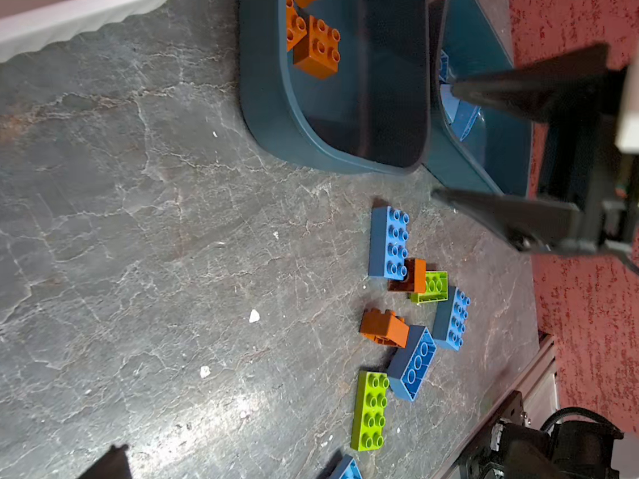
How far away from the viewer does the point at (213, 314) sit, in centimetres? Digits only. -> 25.3
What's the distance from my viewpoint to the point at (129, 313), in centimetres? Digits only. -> 21.7
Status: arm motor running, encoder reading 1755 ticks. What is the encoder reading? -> 1755 ticks
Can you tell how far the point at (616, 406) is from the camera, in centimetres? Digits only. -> 70.3
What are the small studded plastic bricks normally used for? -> Building toy models
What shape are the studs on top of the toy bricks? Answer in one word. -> Round
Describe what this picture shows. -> Blue, orange and lime green toy bricks lie on a grey marbled surface near blue containers, with a black gripper reaching in from the right.
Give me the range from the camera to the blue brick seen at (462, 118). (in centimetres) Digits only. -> 45.9
